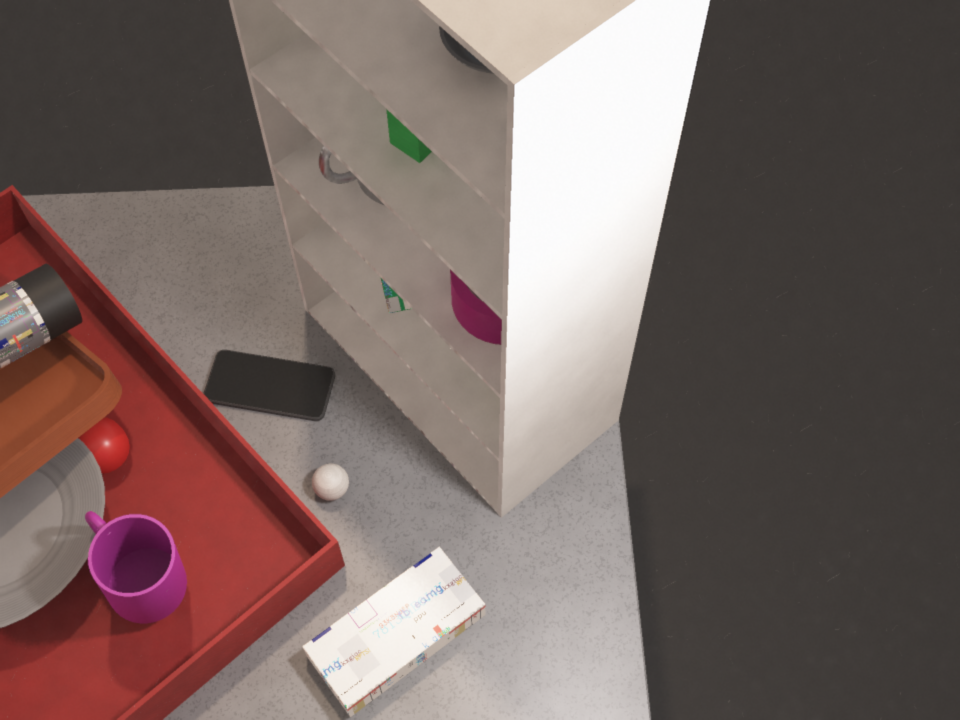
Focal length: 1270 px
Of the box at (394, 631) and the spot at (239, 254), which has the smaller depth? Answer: the box at (394, 631)
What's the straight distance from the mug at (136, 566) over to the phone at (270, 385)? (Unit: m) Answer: about 0.26 m
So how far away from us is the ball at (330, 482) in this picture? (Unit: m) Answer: about 1.35 m
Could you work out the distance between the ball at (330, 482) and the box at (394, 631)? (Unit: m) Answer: about 0.18 m
